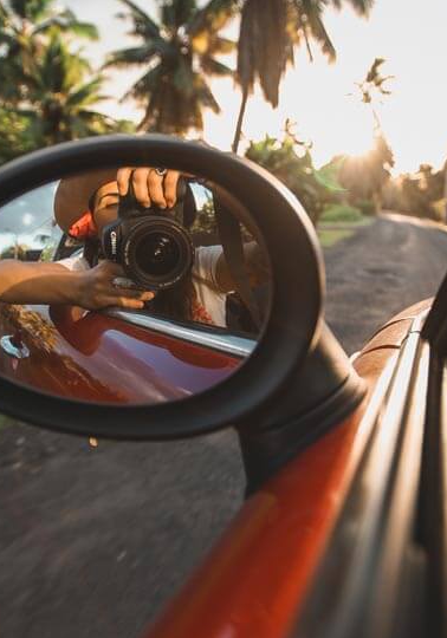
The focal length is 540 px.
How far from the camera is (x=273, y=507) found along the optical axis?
0.79 metres

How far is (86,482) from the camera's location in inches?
127

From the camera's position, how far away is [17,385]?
4.01 feet

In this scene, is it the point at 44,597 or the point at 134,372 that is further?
the point at 44,597

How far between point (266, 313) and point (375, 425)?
0.27m

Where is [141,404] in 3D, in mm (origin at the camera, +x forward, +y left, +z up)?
(1171, 180, -185)

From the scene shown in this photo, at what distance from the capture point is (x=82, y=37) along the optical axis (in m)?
27.6

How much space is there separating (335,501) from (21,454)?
335cm

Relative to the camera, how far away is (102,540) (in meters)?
2.63

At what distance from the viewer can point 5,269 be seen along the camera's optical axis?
4.36 feet

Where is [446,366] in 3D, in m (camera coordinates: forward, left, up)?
(1.39, -0.55, -0.12)

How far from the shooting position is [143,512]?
114 inches

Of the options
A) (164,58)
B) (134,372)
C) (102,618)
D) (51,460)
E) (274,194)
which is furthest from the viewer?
(164,58)

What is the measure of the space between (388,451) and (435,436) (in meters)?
0.20

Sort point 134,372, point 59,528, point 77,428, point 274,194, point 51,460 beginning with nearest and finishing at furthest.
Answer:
point 274,194, point 77,428, point 134,372, point 59,528, point 51,460

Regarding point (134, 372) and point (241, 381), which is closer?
point (241, 381)

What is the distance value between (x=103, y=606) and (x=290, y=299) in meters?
1.81

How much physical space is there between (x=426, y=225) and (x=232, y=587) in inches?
2075

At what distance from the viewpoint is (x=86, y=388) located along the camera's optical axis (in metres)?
1.61

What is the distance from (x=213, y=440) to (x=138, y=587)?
161cm

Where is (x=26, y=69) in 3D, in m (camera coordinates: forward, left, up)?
(28.15, 10.60, 13.45)

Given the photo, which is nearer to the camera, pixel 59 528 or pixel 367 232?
pixel 59 528

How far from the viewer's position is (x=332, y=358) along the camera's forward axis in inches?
42.0
